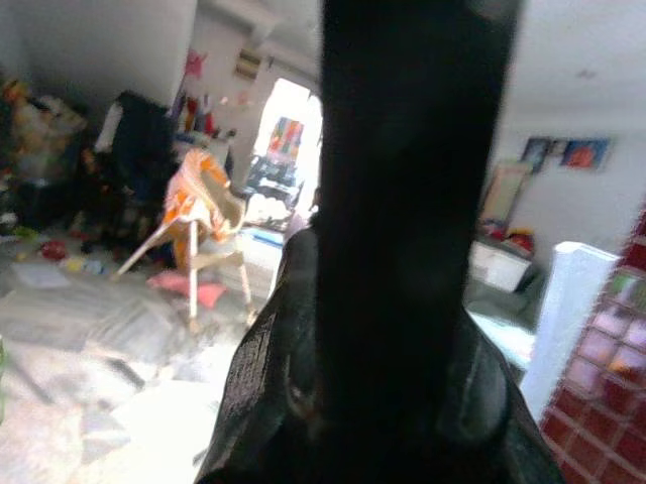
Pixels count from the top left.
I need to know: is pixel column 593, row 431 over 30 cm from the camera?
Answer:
Yes.
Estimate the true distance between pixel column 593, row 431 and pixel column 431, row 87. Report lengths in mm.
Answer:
About 717 mm.
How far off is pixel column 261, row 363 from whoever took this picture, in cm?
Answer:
About 6.6 cm.
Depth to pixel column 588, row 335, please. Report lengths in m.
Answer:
About 0.633 m.
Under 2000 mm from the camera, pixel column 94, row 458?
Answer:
Yes.
